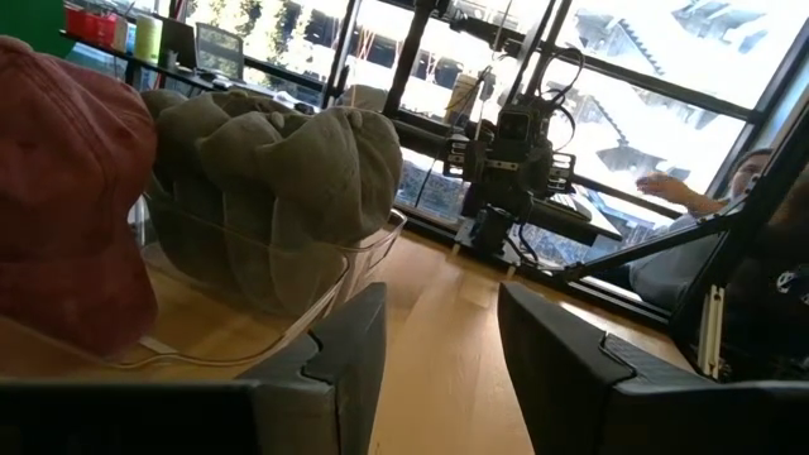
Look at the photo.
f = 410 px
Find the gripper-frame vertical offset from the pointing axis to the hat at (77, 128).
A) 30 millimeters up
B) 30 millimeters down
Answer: A
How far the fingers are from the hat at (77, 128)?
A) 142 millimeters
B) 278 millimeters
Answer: B
